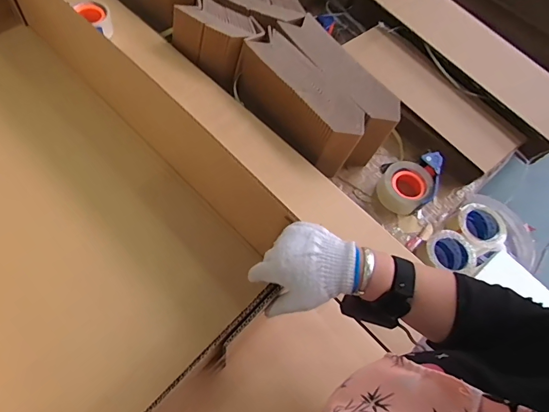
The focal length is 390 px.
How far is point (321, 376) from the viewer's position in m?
0.602

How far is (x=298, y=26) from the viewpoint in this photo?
880 millimetres

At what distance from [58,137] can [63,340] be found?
1.265 ft

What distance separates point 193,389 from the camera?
0.557 m

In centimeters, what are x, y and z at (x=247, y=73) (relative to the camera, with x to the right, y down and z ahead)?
(-6.3, -30.5, 88.9)

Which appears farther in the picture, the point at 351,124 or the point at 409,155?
the point at 409,155

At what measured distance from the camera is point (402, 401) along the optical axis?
0.314 meters

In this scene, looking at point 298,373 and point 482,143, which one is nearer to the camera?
point 298,373

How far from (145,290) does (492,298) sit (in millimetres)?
497

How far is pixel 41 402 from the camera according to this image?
1.741 ft

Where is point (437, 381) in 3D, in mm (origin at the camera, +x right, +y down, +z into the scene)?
(124, 134, 309)

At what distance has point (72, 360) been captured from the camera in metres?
0.570

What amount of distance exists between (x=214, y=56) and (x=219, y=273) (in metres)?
0.523

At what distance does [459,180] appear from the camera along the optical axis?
0.969 meters

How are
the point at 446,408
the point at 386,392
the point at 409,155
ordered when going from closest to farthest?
the point at 446,408 → the point at 386,392 → the point at 409,155

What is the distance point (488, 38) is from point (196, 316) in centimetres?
121.0

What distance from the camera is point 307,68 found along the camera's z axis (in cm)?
84.0

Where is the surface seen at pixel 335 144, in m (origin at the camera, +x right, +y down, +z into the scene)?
(0.121, -0.124, 0.796)

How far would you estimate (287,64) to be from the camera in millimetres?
828

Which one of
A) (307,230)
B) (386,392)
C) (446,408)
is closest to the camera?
(446,408)

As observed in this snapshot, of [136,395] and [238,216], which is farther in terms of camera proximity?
[238,216]

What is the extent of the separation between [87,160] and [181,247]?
0.257 metres

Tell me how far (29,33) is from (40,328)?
25.81 inches
